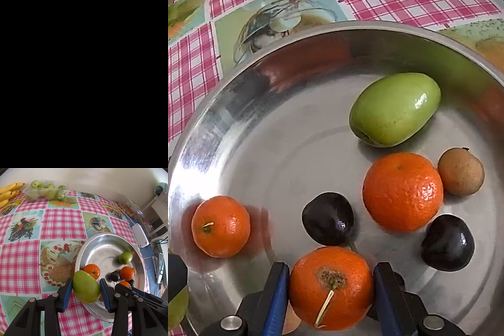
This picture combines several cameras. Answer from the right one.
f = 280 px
Question: I need the width of the green fruit seen at [394, 109]. Use centimetres.
Answer: 3.6 cm.

Question: Is the tangerine seen at [330, 289] or is the small brown fruit seen at [460, 171] the farther one from the camera?
Answer: The small brown fruit.

Question: What's the depth to the green fruit seen at [394, 109], in centimetres?
Answer: 13.6 cm.

